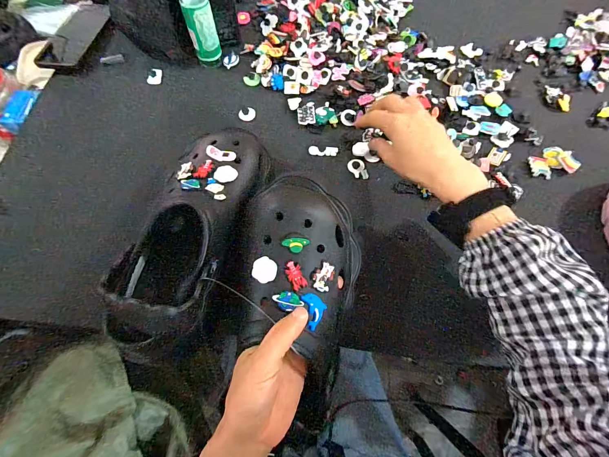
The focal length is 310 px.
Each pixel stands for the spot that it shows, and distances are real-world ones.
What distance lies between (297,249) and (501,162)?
0.34m

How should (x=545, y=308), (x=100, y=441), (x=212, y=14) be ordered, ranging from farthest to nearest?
(x=100, y=441) > (x=212, y=14) > (x=545, y=308)

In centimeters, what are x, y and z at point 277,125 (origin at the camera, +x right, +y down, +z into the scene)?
(-4.0, -15.5, 46.6)

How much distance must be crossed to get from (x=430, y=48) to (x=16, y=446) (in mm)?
988

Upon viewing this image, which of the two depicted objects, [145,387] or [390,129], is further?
[145,387]

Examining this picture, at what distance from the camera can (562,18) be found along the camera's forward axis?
556 mm

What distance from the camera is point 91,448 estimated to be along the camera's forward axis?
56.7 centimetres

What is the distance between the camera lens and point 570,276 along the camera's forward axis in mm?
253

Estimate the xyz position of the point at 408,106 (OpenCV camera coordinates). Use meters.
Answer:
(0.121, -0.141, 0.361)

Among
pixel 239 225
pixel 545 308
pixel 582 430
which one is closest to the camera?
pixel 582 430

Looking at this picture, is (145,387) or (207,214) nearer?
(207,214)

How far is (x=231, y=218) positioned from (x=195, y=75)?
31.8 cm

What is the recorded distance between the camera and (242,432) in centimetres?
23.9

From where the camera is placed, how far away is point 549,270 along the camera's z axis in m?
0.26

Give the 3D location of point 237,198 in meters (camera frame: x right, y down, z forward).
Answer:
(-0.071, -0.032, 0.327)

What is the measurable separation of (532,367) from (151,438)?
0.76m

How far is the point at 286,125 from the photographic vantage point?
0.46 metres

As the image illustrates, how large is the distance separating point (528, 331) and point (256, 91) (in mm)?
464

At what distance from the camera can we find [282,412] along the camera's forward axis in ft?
0.86

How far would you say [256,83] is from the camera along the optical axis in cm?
49.7

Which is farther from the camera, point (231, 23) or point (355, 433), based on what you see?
point (355, 433)

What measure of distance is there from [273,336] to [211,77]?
433mm

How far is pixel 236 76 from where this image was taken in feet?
1.65
